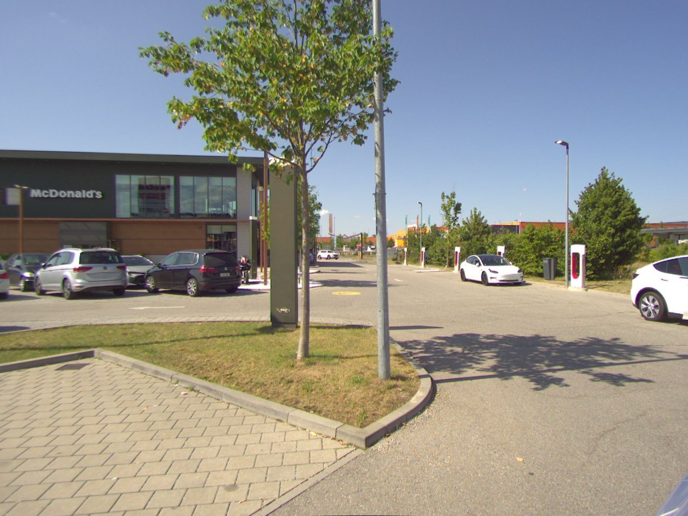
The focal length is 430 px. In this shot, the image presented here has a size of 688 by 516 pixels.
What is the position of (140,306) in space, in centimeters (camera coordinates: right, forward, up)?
(-558, 1208, -129)

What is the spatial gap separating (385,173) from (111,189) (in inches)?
1555

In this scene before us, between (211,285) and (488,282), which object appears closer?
(211,285)

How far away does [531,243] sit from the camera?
24110 millimetres

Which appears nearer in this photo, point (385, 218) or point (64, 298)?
point (385, 218)

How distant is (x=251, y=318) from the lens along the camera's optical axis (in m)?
9.77

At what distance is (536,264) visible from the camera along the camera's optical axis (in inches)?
951

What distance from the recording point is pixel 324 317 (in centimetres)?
976

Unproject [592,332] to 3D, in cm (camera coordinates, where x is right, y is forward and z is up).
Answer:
(486, 810, -139)

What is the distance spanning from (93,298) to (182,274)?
292cm

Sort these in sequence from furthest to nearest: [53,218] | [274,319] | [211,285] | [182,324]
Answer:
[53,218] → [211,285] → [182,324] → [274,319]

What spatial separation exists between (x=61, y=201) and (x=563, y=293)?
3960 centimetres

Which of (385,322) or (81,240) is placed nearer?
(385,322)

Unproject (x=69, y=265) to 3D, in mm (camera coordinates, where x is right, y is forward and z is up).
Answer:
(-8996, 14552, -225)

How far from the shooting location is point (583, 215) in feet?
80.5

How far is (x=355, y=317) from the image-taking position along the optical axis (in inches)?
375

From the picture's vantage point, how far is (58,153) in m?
36.0

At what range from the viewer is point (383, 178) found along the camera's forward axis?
15.5 feet

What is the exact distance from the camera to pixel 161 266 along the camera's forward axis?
15908 millimetres

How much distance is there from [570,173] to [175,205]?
106 ft

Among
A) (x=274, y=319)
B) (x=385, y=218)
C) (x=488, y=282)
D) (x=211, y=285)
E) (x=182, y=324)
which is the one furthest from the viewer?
(x=488, y=282)

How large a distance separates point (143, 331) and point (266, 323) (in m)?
2.17

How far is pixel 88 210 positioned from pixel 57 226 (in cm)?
284
